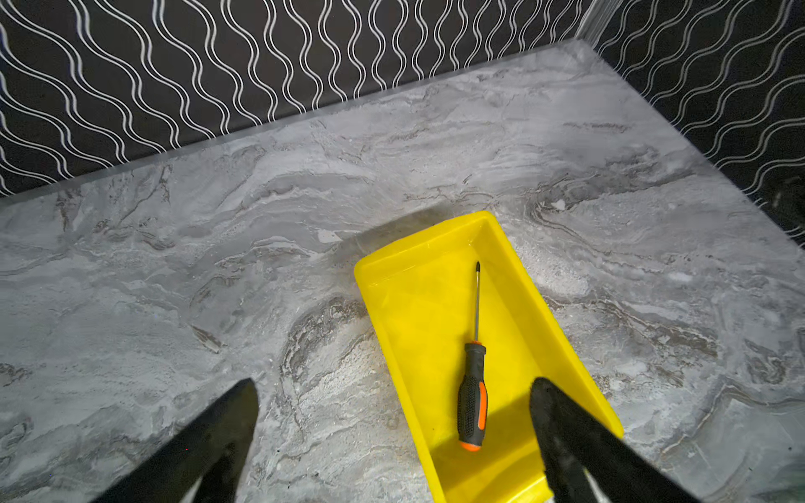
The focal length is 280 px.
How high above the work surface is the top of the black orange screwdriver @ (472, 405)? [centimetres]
About 3.5 cm
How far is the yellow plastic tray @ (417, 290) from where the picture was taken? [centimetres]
About 37.2 cm
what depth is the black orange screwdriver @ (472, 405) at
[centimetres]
About 29.4 cm
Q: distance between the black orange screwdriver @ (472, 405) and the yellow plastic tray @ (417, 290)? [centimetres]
About 13.7 cm
